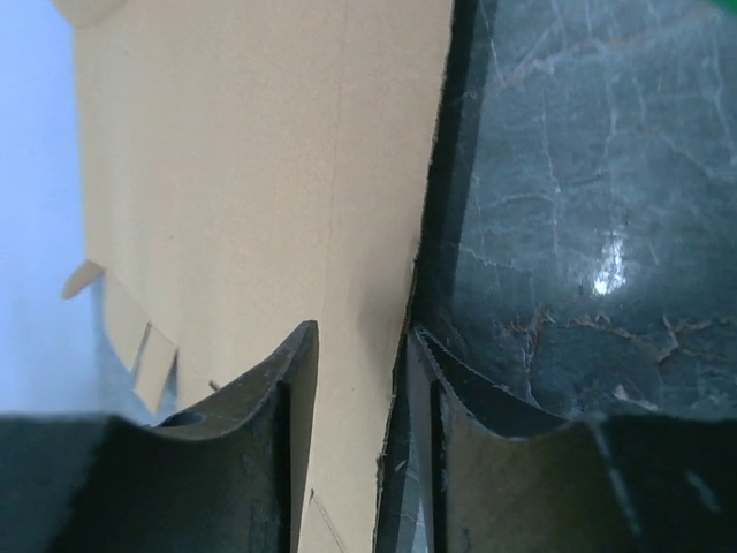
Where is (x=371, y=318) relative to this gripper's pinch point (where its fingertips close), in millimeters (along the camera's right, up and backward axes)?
(4, 3, -18)

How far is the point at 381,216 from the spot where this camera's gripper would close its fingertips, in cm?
4.1

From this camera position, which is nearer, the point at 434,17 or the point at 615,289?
the point at 615,289

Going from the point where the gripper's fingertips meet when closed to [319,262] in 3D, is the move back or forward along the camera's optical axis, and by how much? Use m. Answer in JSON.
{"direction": "forward", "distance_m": 0.040}

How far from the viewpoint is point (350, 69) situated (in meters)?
0.16

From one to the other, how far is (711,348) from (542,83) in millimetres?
71

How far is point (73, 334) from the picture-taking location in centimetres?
66.7

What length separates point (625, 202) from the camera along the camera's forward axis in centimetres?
10.0

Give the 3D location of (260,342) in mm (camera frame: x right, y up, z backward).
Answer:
(-55, -34, -236)

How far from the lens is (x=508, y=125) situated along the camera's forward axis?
0.12 metres

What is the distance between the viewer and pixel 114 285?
1.567 feet

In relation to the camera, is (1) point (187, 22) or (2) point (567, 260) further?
(1) point (187, 22)

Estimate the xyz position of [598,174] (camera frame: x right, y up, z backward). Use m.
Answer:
(0.054, 0.024, -0.104)

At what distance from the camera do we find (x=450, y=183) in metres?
0.14

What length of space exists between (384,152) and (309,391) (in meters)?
0.08

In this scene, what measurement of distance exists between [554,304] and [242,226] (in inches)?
6.80

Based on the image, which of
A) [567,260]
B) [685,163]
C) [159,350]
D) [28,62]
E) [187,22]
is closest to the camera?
[685,163]

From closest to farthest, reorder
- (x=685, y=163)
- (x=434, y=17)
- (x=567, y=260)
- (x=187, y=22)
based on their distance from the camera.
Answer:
(x=685, y=163)
(x=567, y=260)
(x=434, y=17)
(x=187, y=22)

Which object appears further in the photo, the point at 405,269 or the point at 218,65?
the point at 218,65

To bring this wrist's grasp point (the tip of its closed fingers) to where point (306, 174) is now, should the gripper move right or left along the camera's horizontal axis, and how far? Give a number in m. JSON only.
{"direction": "left", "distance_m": 0.023}

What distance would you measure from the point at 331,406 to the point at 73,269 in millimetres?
610

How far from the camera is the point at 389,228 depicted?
0.512 ft

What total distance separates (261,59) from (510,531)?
0.21 meters

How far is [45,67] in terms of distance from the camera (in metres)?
0.56

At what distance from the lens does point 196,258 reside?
0.29m

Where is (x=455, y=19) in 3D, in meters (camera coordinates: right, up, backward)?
(0.026, 0.075, -0.129)

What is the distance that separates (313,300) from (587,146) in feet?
0.41
